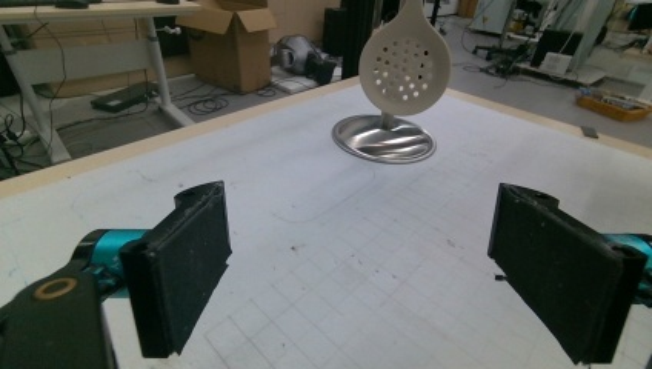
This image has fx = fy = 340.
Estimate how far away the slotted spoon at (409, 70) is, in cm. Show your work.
Actual size: about 17.0 cm
Edges: (375, 160), (428, 21)
Size in the image = sqrt((428 - 375)^2 + (160 - 21)^2) = 149 px
Depth = focal length * actual size / size in the image = 340 * 17.0 / 149 = 38.8 cm
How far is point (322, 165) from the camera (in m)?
0.412
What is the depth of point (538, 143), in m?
0.501
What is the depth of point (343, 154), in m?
0.436
